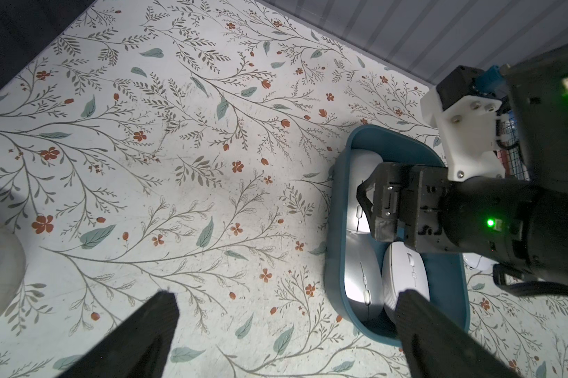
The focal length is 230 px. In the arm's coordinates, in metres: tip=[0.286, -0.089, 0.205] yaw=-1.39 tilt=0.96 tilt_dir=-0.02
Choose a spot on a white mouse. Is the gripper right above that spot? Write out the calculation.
White mouse: at (405, 274)
Going straight down, the gripper lands at: (235, 296)
Offset right in the picture ≈ 0.209 m
Offset up in the picture ≈ 0.023 m
Picture right, in the arm's axes = (cos(yaw), sin(yaw)) = (cos(-1.39), sin(-1.39)) = (0.180, -0.984)
Picture up, in the arm's axes = (-sin(yaw), cos(yaw)) = (0.984, 0.180)
Move = offset right × picture right + offset up × picture up = 0.209 × (0.180, -0.984) + 0.023 × (0.984, 0.180) = (0.060, -0.202) m
Goal = tip + move = (0.286, -0.089) + (0.060, -0.202) = (0.346, -0.291) m
Length of the move = √(0.060² + (-0.202)²) = 0.211 m
Lined up (within 0.02 m)? 0.211 ≥ 0.02, so no
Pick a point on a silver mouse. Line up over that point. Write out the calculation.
Silver mouse: at (363, 286)
Going straight down, the gripper lands at: (235, 296)
Offset right in the picture ≈ 0.147 m
Offset up in the picture ≈ 0.010 m
Picture right, in the arm's axes = (cos(yaw), sin(yaw)) = (cos(-1.39), sin(-1.39)) = (0.180, -0.984)
Picture up, in the arm's axes = (-sin(yaw), cos(yaw)) = (0.984, 0.180)
Move = offset right × picture right + offset up × picture up = 0.147 × (0.180, -0.984) + 0.010 × (0.984, 0.180) = (0.036, -0.143) m
Goal = tip + move = (0.286, -0.089) + (0.036, -0.143) = (0.322, -0.232) m
Length of the move = √(0.036² + (-0.143)²) = 0.147 m
Lined up before the move (within 0.02 m)? 0.147 ≥ 0.02, so no
